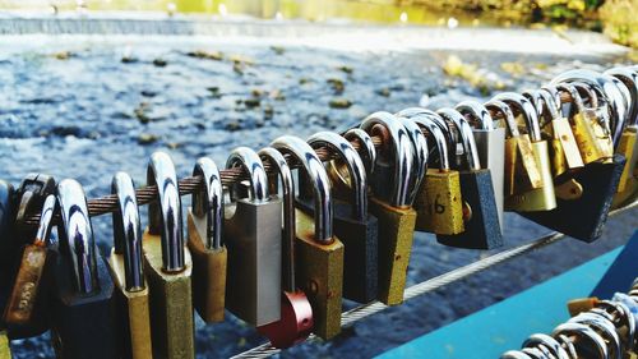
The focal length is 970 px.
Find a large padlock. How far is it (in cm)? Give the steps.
Pixel: (317, 240)
Edge pixels: (299, 138), (329, 337)
Size in the image = √((329 - 299)² + (337 - 138)²) = 201 px
Real size ≈ 7.6 cm
Depth = focal length × real size / size in the image = 970 × 7.6 / 201 = 36.7 cm
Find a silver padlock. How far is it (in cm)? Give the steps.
Pixel: (253, 244)
Edge pixels: (249, 148), (257, 325)
Size in the image = √((257 - 249)² + (325 - 148)²) = 177 px
Real size ≈ 6.4 cm
Depth = focal length × real size / size in the image = 970 × 6.4 / 177 = 35.1 cm
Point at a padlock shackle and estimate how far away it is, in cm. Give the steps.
Pixel: (287, 211)
Edge pixels: (276, 150), (294, 290)
Size in the image = √((294 - 276)² + (290 - 150)²) = 141 px
Real size ≈ 5.2 cm
Depth = focal length × real size / size in the image = 970 × 5.2 / 141 = 35.8 cm
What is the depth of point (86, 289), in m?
0.321
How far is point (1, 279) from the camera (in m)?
0.317
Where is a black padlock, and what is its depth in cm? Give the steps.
Pixel: (81, 285)
Edge pixels: (70, 179), (88, 357)
Size in the image = √((88 - 70)² + (357 - 179)²) = 179 px
Real size ≈ 5.9 cm
Depth = focal length × real size / size in the image = 970 × 5.9 / 179 = 32.0 cm
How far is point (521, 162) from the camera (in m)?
0.428
